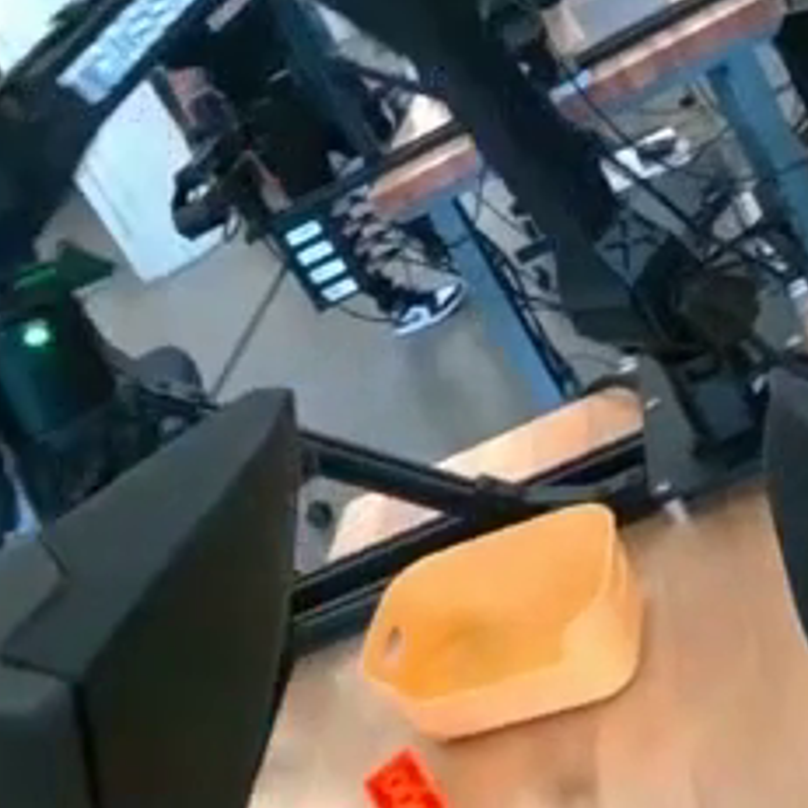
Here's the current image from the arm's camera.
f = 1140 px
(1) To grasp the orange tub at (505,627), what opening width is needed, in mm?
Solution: 110
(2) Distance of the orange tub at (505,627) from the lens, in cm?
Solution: 67.0
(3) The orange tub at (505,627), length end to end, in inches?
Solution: 6.4
